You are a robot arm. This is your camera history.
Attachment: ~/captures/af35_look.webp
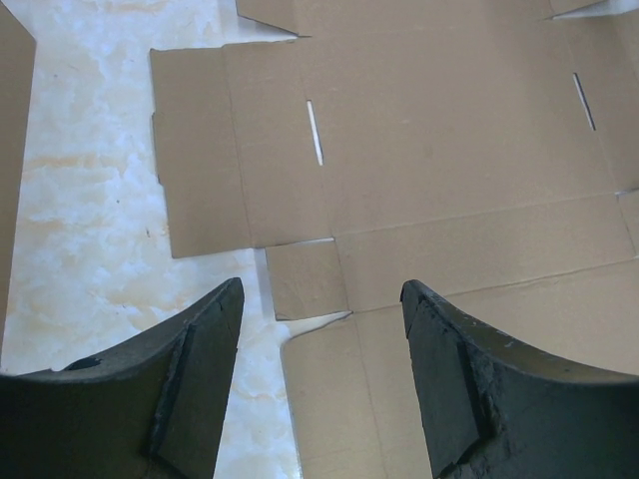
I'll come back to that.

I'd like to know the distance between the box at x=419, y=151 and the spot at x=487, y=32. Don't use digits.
fourteen centimetres
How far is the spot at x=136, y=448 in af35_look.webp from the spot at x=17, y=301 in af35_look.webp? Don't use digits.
twenty-eight centimetres
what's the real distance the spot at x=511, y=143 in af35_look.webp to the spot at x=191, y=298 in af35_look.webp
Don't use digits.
thirty centimetres
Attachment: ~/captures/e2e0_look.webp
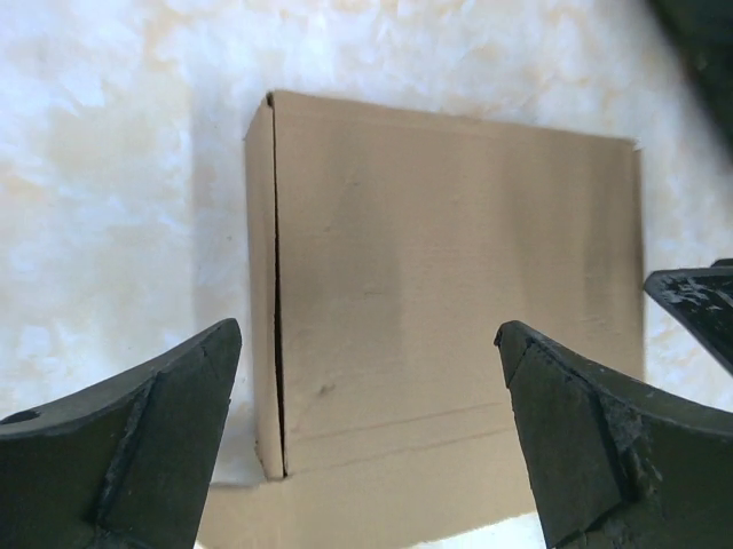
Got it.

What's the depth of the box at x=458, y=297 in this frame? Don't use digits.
twenty-five centimetres
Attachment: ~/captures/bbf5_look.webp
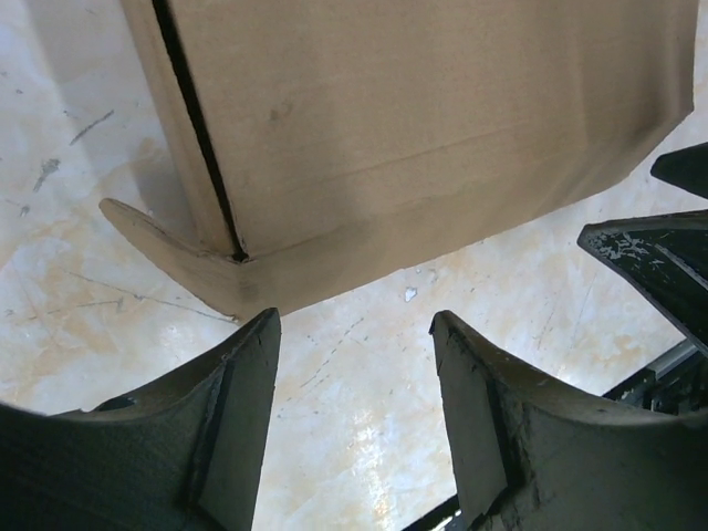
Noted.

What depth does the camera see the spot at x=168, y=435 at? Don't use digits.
six centimetres
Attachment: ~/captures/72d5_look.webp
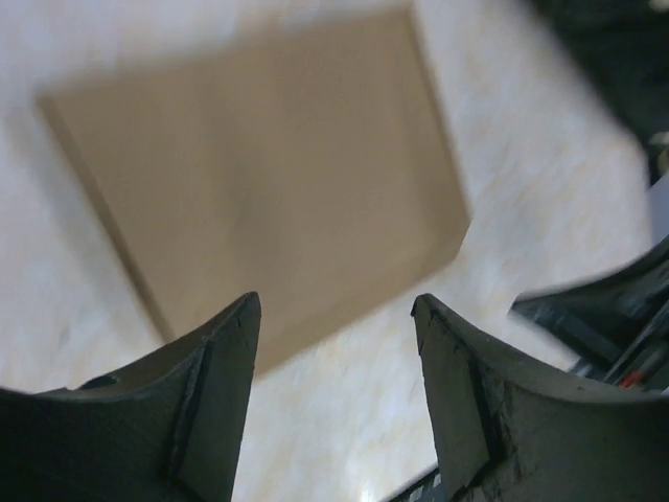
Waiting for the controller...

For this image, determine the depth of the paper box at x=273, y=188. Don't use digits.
thirty-three centimetres
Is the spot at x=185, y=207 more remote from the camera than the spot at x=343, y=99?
no
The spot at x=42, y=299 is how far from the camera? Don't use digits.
twenty-six centimetres
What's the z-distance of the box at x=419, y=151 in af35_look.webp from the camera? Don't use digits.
thirty-three centimetres
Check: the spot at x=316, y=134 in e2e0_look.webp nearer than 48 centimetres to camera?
yes
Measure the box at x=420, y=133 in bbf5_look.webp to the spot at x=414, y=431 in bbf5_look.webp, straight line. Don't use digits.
twenty centimetres
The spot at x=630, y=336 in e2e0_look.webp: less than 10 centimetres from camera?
no
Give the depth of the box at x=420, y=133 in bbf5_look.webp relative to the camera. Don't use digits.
fifteen centimetres
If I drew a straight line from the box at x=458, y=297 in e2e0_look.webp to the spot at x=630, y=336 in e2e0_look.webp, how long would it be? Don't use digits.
fourteen centimetres
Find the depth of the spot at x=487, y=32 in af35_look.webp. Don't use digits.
thirty-six centimetres
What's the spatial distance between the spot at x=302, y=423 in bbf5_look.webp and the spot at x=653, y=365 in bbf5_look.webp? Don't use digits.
thirty-six centimetres
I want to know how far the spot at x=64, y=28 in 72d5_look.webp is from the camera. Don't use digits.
twenty-six centimetres
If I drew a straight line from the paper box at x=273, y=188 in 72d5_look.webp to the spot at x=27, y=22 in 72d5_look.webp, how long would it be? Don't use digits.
eighteen centimetres
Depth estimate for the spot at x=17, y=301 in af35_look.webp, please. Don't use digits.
twenty-seven centimetres
